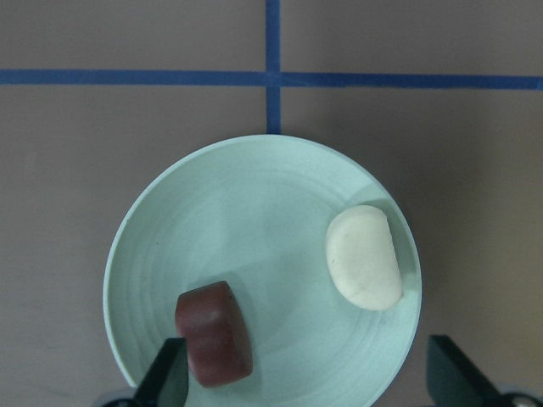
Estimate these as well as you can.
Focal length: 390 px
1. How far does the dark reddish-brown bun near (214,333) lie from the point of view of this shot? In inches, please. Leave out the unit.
9.1
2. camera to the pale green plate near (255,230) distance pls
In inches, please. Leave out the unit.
10.5
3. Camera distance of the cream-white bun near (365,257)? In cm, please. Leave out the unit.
23.6
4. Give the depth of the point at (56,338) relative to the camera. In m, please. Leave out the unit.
0.260
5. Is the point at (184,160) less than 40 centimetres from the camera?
yes
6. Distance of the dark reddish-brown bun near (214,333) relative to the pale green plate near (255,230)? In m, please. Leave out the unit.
0.072
